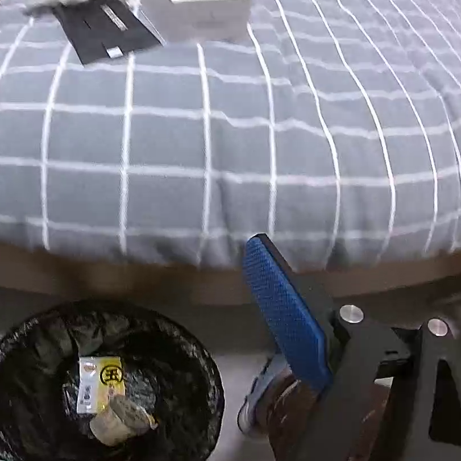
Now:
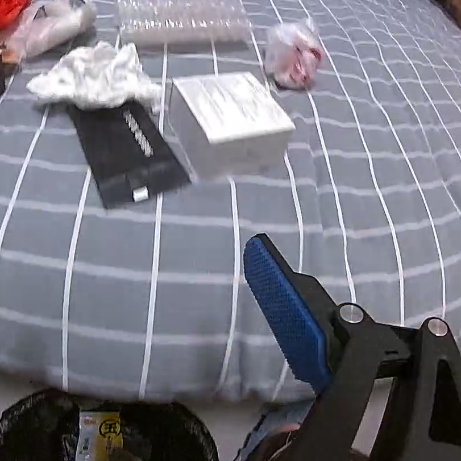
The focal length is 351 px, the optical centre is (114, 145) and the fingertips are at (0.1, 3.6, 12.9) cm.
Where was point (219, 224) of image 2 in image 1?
[188, 72]
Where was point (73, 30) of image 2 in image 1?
out of view
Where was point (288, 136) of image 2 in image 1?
[249, 6]
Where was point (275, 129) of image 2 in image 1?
out of view
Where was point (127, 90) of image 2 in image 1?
out of view
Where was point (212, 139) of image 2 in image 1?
[176, 1]
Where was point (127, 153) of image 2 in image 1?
[104, 29]
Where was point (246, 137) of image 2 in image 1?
[207, 0]
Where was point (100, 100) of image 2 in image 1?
out of view
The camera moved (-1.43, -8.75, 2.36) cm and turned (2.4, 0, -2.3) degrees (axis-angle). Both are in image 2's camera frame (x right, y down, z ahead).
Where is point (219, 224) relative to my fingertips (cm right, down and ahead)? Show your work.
Match in image 1: (188, 72)
Lens distortion: small
Corrected for the turn = (188, 72) rotated by (-2.4, 0, 2.3) degrees = (190, 90)
Disparity in y = 90 - 224 = -134 px
Pixels from centre = 90 - 145 = -55 px
Depth = (focal length × move down - pixels from centre × move ahead) / disparity = (351 × (-8.75) - (-55) × 2.36) / (-134) = (-3071.25 - (-129.8)) / (-134) = -2941.45 / (-134) = 22.0 cm
Right of the camera ≈ 6.9 cm
Down from the camera ≈ 5.2 cm
Offset = (right, down, depth) - fingertips = (6.9, 5.2, 22.0) - (0.1, 3.6, 12.9) = (6.8, 1.6, 9.1) cm
Between the fingers? no
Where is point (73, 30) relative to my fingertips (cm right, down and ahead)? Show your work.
Match in image 1: out of view, so can't triangulate
Estimated depth ≈ 33.1 cm
Right of the camera ≈ -4.0 cm
Down from the camera ≈ -11.3 cm
Offset = (right, down, depth) - fingertips = (-4.0, -11.3, 33.1) - (0.1, 3.6, 12.9) = (-4.1, -14.9, 20.2) cm
Between the fingers? no
